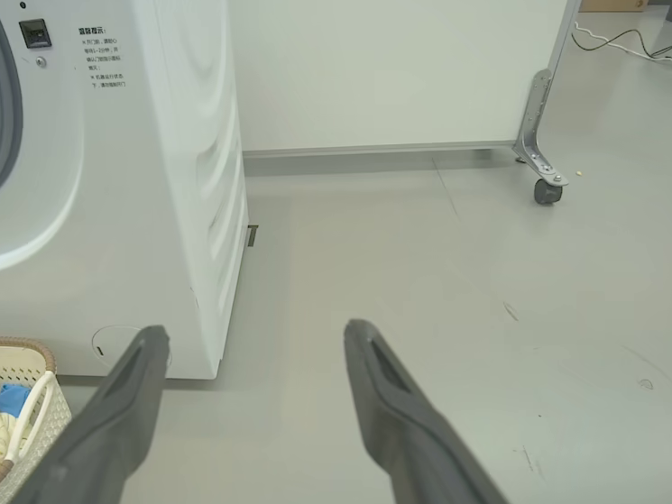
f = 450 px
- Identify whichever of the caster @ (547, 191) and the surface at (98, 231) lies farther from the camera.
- The caster @ (547, 191).
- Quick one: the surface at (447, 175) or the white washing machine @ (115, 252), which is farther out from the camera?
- The surface at (447, 175).
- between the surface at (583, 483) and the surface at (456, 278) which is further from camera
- The surface at (456, 278).
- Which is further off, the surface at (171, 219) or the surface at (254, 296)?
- The surface at (254, 296).
